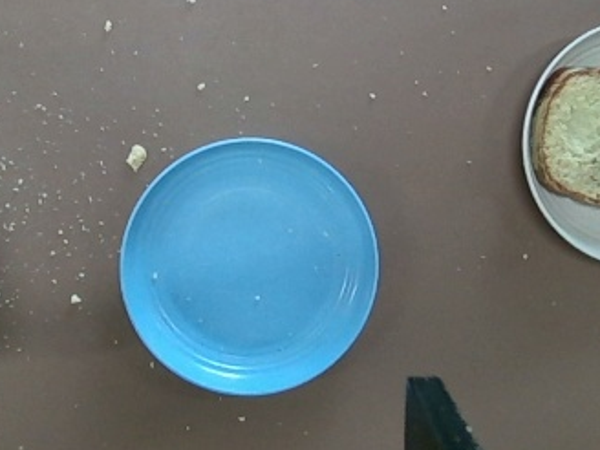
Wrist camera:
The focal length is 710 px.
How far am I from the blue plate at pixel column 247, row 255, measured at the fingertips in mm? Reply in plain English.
Something like 397 mm.
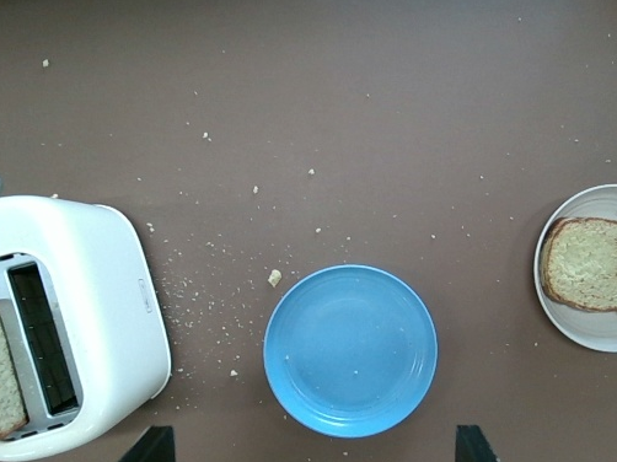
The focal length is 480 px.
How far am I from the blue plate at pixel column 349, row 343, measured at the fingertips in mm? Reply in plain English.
Something like 398 mm.
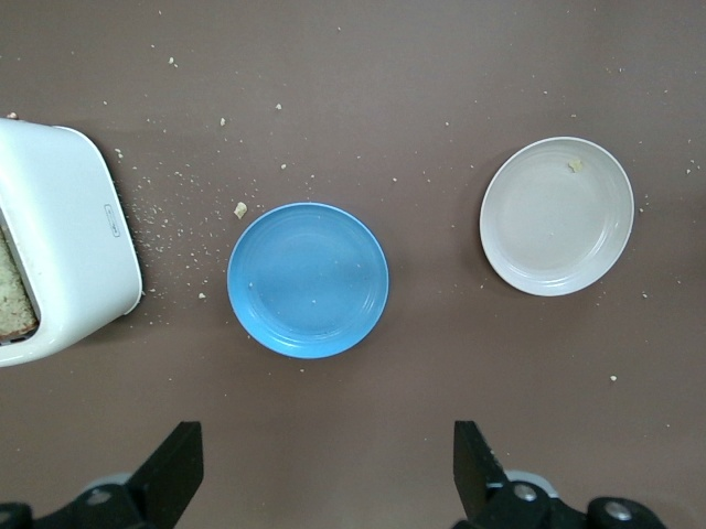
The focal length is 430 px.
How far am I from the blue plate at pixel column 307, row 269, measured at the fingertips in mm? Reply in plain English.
Something like 387 mm.
